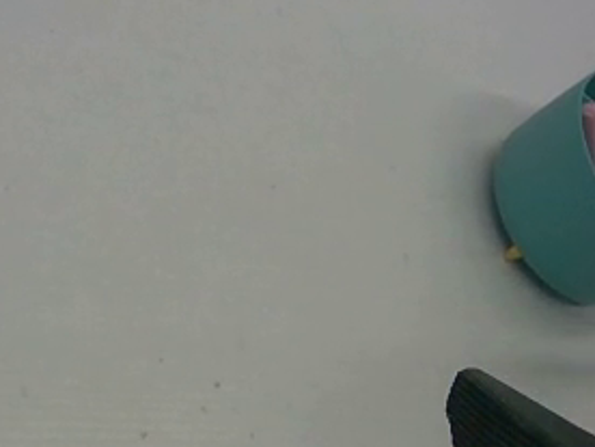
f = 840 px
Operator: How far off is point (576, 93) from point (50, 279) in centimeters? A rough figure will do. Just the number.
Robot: 35
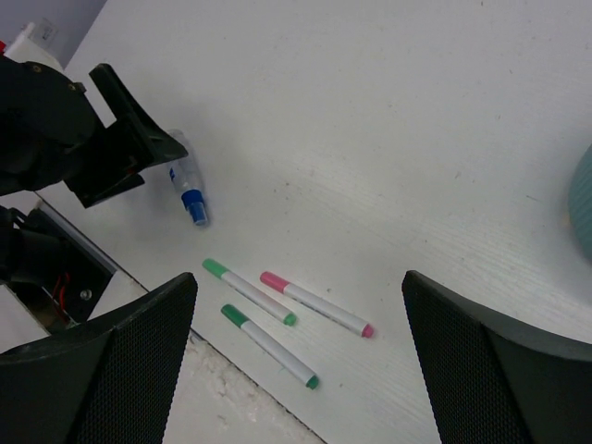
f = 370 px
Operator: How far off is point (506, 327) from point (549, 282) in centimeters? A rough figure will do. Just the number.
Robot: 24
